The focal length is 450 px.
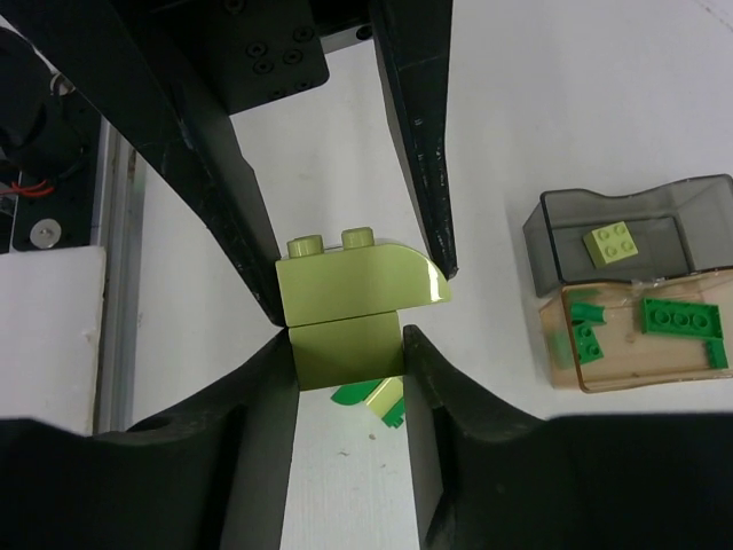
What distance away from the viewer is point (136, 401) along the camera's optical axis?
0.394 meters

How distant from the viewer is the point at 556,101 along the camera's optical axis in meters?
0.461

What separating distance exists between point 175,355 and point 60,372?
0.339ft

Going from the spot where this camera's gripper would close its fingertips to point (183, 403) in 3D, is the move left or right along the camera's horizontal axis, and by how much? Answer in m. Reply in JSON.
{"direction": "left", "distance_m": 0.031}

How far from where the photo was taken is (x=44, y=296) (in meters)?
0.418

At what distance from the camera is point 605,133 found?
45.0 centimetres

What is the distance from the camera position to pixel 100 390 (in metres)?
0.398

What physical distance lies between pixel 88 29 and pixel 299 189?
1.165 feet

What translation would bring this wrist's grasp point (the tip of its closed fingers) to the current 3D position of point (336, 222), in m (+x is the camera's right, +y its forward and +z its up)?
(-0.026, 0.283, 0.072)

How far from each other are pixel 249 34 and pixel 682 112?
1.607ft

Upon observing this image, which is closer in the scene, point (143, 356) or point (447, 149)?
point (143, 356)

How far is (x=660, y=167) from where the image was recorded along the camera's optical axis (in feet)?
1.440

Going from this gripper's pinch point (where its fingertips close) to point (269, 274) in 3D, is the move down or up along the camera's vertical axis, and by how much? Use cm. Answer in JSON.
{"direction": "up", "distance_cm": 2.0}

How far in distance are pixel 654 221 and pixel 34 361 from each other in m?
0.584

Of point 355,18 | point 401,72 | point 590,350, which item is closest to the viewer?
point 401,72

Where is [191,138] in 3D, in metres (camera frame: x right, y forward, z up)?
(-0.042, 0.106, 0.033)

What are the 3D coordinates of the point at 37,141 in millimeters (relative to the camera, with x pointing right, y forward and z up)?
(-288, 388, 119)

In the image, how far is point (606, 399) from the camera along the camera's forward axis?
38.4cm

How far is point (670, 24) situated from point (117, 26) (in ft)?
1.928

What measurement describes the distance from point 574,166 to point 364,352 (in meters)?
0.393

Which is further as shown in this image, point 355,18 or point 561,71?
point 561,71

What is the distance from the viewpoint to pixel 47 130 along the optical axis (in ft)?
1.295

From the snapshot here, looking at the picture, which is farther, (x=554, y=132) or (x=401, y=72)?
(x=554, y=132)

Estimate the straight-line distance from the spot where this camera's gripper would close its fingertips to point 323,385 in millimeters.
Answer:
22

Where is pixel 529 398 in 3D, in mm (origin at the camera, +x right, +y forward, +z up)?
(138, 386, -102)

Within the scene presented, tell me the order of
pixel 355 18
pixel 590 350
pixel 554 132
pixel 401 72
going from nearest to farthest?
pixel 401 72
pixel 355 18
pixel 590 350
pixel 554 132

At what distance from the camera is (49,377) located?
0.398 m
